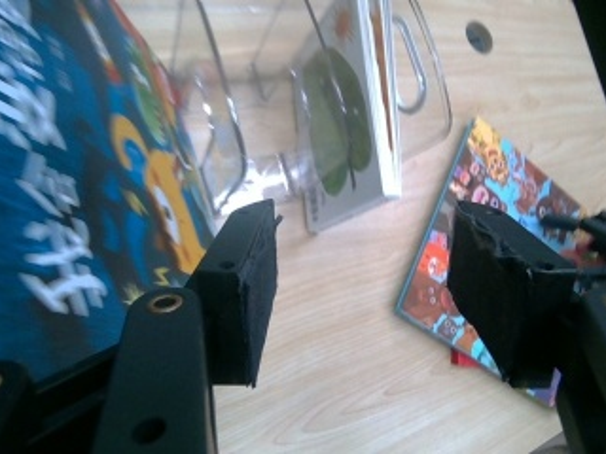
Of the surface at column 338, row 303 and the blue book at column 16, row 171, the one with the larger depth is the surface at column 338, row 303.
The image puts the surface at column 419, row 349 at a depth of 0.423 m.
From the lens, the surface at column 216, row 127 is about 0.386 m away.
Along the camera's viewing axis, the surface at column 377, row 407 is 0.392 m out.
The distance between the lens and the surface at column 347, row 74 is 0.315 m.
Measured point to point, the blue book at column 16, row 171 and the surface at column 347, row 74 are 0.246 m apart.
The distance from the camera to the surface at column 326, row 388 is 0.378 m.
